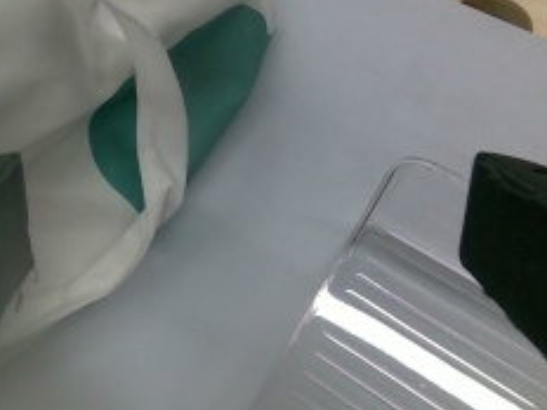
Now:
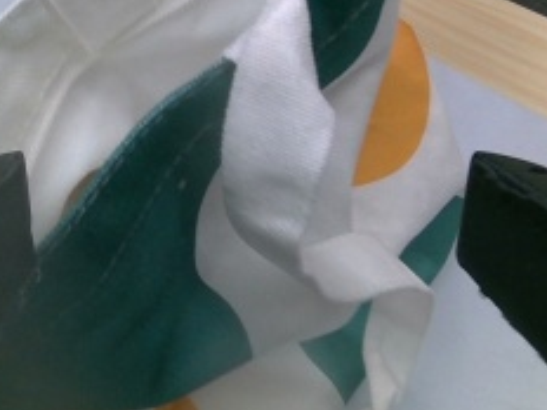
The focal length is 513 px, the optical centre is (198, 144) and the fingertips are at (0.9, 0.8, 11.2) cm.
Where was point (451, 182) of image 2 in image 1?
out of view
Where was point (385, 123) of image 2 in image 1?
out of view
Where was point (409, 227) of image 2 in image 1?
[170, 11]
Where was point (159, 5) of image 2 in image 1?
out of view
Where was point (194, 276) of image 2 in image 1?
out of view
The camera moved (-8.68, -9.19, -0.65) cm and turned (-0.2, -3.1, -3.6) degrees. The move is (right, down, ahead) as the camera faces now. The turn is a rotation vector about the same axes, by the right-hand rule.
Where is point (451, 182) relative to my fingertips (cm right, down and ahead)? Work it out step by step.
In image 1: out of view, so can't triangulate
Estimated depth ≈ 24.6 cm
Right of the camera = (x - centre x) * depth / focal length = (451 - 198) * 24.6 / 513 = 12.1 cm
Down from the camera = (y - centre y) * depth / focal length = (182 - 144) * 24.6 / 513 = 1.8 cm
Offset = (right, down, depth) - fingertips = (12.1, 1.8, 24.6) - (0.9, 0.8, 11.2) = (11.2, 1.0, 13.4) cm
Between the fingers? no
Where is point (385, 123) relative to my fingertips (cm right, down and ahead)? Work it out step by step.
In image 1: out of view, so can't triangulate
Estimated depth ≈ 24.0 cm
Right of the camera = (x - centre x) * depth / focal length = (385 - 198) * 24.0 / 513 = 8.7 cm
Down from the camera = (y - centre y) * depth / focal length = (123 - 144) * 24.0 / 513 = -1.0 cm
Offset = (right, down, depth) - fingertips = (8.7, -1.0, 24.0) - (0.9, 0.8, 11.2) = (7.8, -1.8, 12.8) cm
Between the fingers? no
